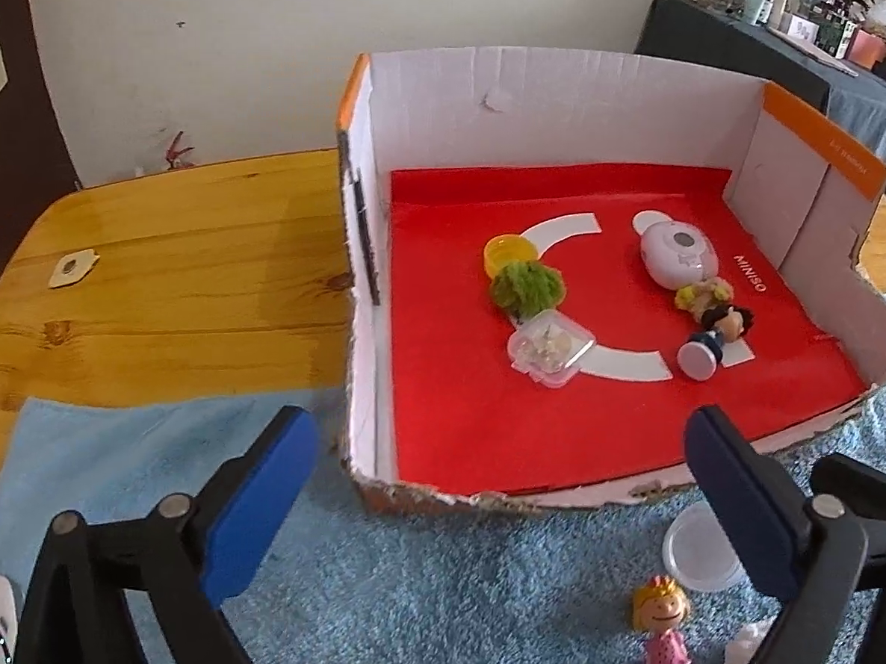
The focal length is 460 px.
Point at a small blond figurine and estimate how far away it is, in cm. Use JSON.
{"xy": [658, 603], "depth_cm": 12.8}
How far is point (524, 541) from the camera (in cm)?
15.8
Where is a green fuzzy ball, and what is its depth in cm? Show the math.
Position in the image: (526, 289)
Opposite edges: (493, 302), (560, 273)
Size in the image = √((560 - 493)² + (302 - 273)²) = 73 px
Actual size ≈ 3.7 cm
Distance = focal length × actual size / size in the image = 460 × 3.7 / 73 = 23.3 cm
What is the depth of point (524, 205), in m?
0.311
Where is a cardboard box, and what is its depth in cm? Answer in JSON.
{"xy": [804, 188], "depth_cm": 25.5}
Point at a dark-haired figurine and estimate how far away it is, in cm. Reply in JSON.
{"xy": [725, 323], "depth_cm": 22.3}
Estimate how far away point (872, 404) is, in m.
0.204
